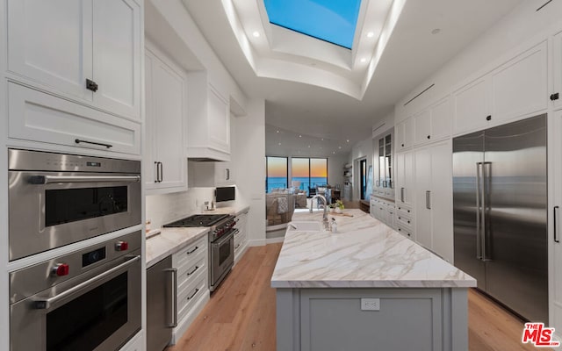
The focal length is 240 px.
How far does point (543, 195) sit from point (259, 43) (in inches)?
140

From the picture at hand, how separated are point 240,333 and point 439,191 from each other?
3.24m

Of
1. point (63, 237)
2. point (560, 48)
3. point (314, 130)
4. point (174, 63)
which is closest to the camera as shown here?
point (63, 237)

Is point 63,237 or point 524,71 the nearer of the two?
point 63,237

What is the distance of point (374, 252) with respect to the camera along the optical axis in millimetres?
1679

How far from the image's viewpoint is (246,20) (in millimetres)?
3000

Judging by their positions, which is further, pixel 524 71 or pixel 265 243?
pixel 265 243

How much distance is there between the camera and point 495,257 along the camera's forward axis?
253 centimetres

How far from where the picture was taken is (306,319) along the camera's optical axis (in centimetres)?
130

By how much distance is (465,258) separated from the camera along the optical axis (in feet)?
9.74

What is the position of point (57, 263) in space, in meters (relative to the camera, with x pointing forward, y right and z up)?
(0.96, -0.89, -0.35)

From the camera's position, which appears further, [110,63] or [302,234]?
[302,234]

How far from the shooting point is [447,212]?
3.35 metres

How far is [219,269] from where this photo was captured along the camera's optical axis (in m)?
3.00

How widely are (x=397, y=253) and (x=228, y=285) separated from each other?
231 centimetres

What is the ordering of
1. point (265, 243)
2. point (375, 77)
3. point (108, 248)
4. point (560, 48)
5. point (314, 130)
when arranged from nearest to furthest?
point (108, 248)
point (560, 48)
point (375, 77)
point (265, 243)
point (314, 130)

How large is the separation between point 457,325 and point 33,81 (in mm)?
2177

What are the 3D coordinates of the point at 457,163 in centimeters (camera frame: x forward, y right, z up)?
(310, 226, 15)

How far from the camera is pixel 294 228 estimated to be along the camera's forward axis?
8.96ft

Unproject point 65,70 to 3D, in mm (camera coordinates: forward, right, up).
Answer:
(1001, -894, 435)

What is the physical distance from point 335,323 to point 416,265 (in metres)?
0.59

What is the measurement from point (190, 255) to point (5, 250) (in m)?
1.59

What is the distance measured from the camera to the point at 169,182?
2365 mm
